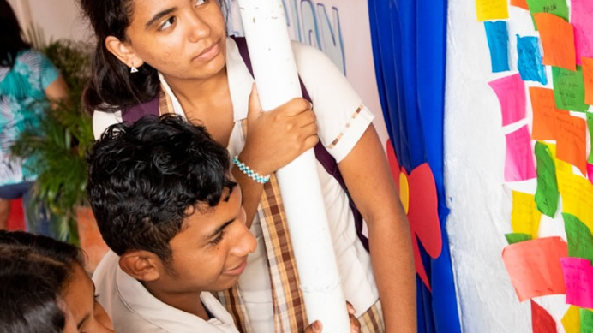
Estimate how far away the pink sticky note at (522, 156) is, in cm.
163.7
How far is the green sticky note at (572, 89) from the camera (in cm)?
145.0
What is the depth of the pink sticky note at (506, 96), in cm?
161.1
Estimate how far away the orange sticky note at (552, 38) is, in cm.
144.5
